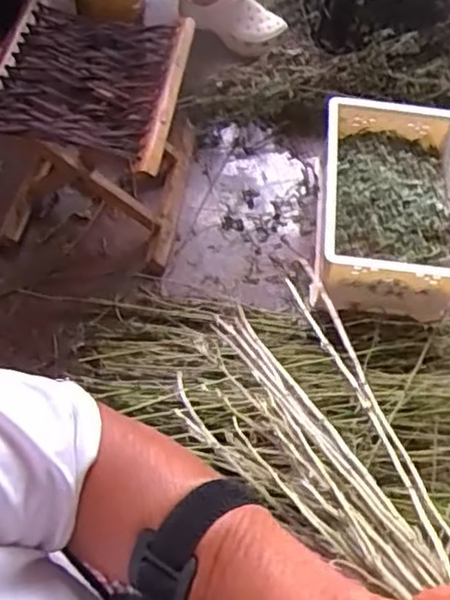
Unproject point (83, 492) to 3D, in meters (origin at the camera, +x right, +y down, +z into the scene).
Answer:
(-0.073, 0.099, 0.354)

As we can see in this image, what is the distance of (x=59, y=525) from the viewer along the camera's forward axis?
0.35m

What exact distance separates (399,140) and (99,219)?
0.59 meters

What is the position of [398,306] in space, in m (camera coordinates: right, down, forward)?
(0.306, 0.011, 1.161)

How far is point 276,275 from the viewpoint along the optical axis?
1196mm

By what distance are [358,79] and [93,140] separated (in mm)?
637

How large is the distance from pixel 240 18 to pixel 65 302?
30.30 inches

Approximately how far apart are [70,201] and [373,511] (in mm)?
1044

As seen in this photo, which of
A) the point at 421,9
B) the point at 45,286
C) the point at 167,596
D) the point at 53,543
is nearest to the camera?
the point at 167,596

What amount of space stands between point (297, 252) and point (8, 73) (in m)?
0.59

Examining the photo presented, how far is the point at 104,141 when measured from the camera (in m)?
0.96

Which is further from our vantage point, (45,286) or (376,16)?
(376,16)

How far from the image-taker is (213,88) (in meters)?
1.35

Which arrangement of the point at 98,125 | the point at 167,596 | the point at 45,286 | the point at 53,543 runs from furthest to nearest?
the point at 45,286
the point at 98,125
the point at 53,543
the point at 167,596

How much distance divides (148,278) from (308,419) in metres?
0.76

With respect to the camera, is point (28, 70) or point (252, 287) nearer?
point (28, 70)

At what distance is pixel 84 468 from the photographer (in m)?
0.35

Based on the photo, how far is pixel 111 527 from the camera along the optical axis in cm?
34.4

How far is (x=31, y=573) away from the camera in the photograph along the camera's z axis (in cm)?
35.2

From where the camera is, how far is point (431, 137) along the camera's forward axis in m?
1.25

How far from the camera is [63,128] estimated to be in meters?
0.96

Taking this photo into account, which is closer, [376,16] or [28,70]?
[28,70]

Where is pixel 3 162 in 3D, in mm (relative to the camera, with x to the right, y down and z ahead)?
(-419, -260, 1264)
